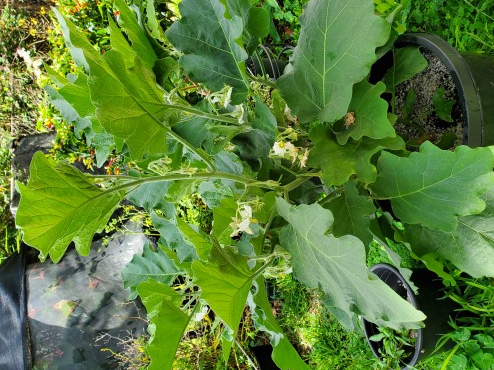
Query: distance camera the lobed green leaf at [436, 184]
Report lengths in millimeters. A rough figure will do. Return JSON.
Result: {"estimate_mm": 1018}
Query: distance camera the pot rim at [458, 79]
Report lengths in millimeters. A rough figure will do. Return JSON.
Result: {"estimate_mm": 1109}
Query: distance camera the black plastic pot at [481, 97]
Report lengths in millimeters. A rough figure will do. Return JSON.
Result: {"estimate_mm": 1120}
